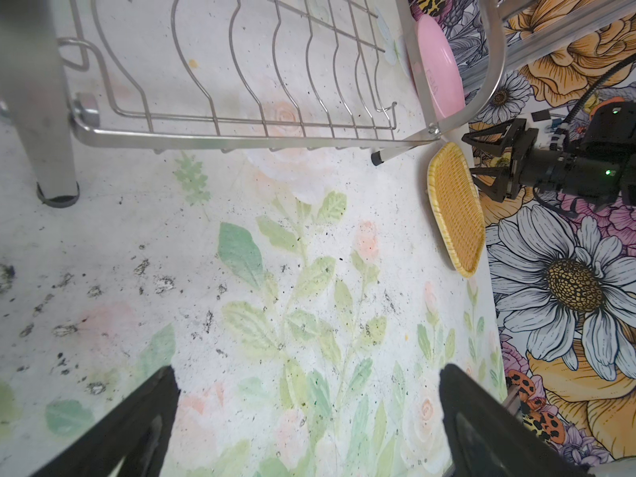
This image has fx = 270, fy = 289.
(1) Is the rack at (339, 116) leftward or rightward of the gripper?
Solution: Easy: right.
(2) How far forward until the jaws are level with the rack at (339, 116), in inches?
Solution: 10.6 in along the approach axis.
